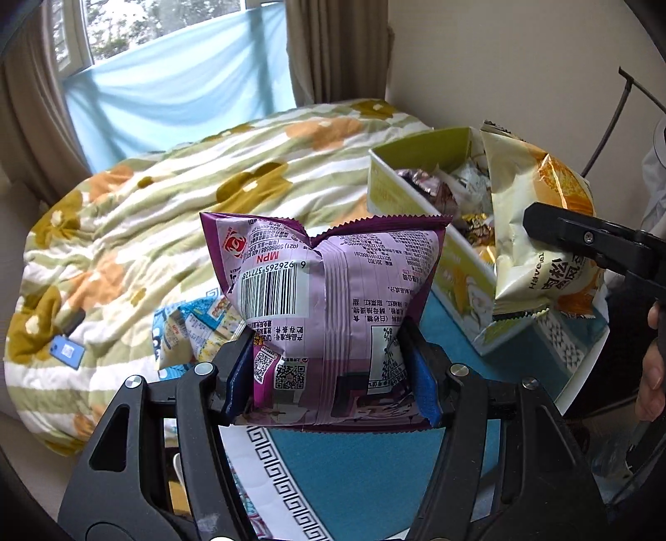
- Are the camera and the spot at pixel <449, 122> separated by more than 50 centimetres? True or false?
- True
